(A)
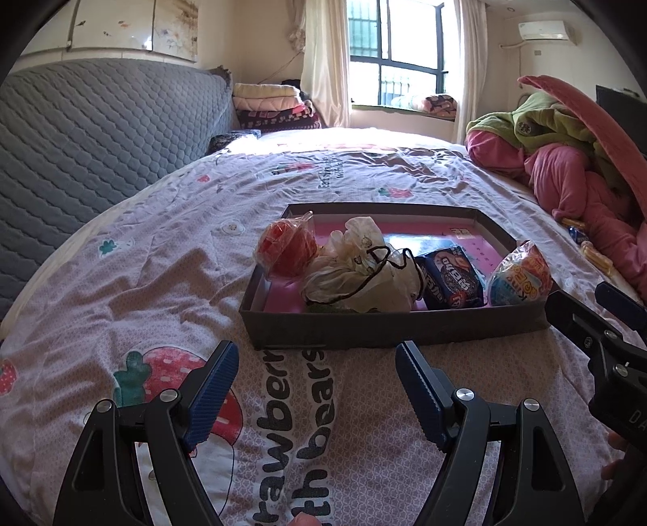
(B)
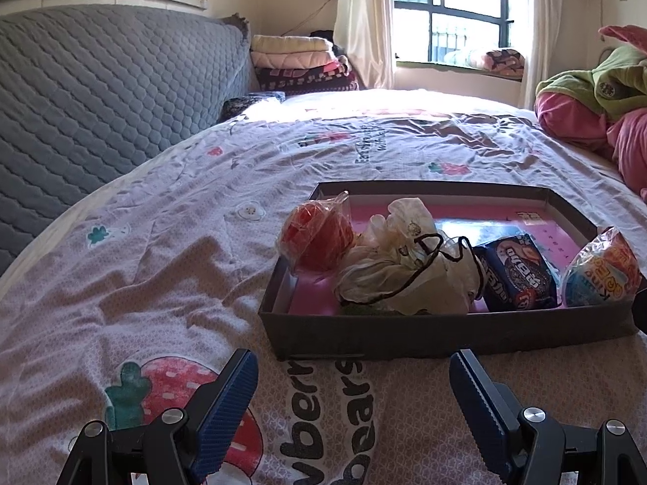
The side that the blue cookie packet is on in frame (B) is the right.
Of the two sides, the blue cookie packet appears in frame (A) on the right.
